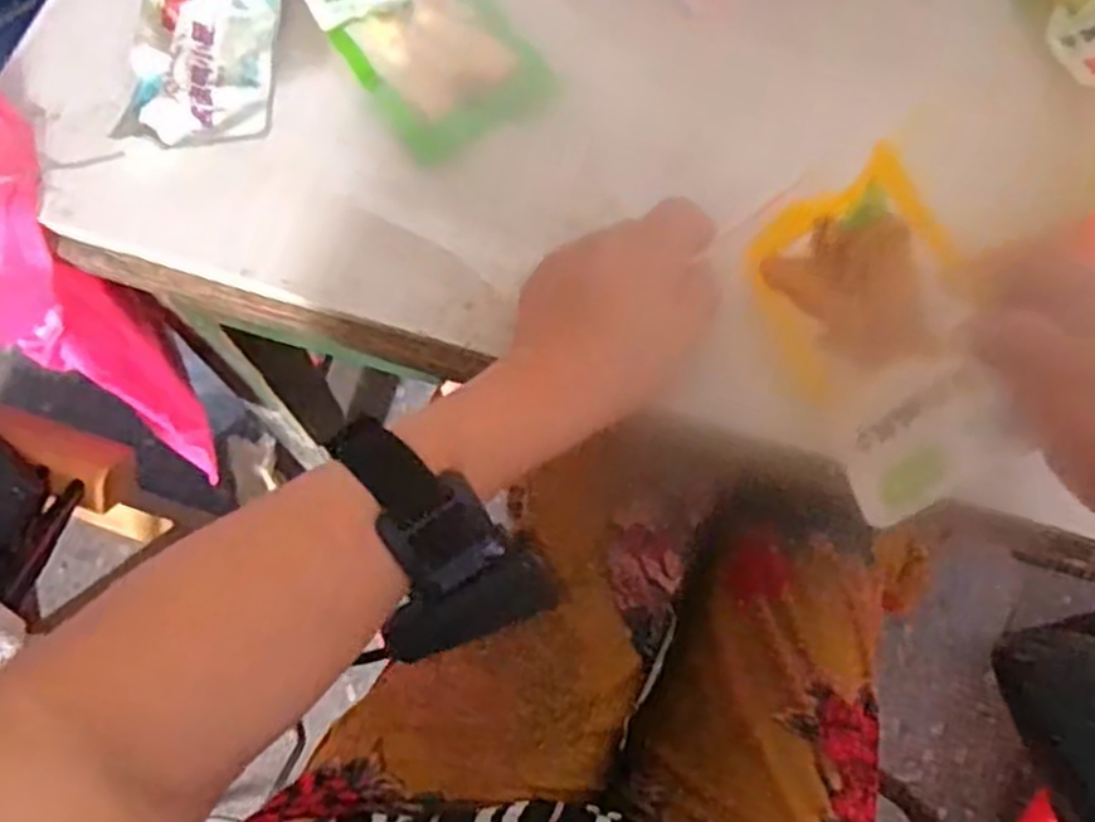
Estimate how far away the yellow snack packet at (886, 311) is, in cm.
35.8
